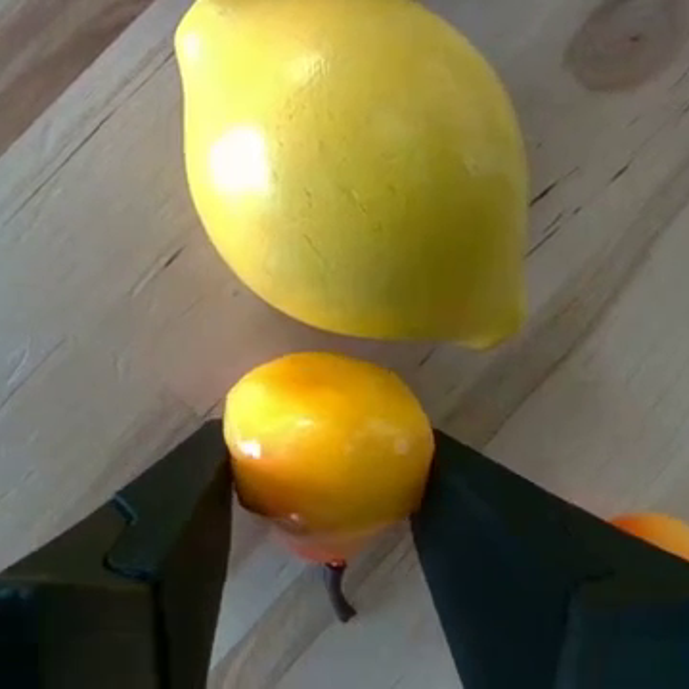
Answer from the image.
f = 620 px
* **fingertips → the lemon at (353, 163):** 2.1 inches.
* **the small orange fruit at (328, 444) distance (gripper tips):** 1.0 inches.
